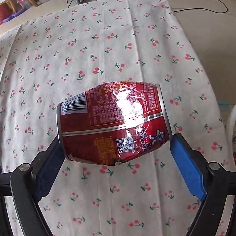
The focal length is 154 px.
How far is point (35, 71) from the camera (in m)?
0.266
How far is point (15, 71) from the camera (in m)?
0.277
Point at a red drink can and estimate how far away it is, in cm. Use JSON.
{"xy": [114, 124], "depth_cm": 10.3}
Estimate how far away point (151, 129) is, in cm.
10.1
